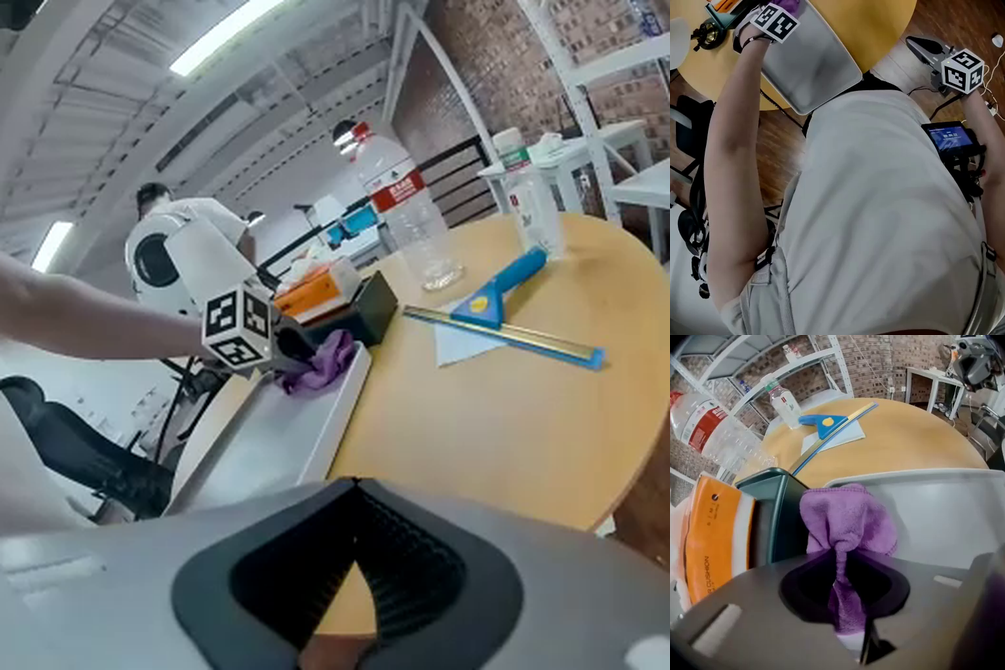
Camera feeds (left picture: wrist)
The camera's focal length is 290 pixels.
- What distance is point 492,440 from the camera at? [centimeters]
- About 18.5 cm from the camera.
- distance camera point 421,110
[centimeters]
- Close to 291.1 cm.
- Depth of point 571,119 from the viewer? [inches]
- Depth: 42.0 in.
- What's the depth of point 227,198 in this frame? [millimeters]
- Looks like 4086 mm.
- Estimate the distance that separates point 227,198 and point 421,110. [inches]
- Approximately 117.5 in.
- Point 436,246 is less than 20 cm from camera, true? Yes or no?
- No
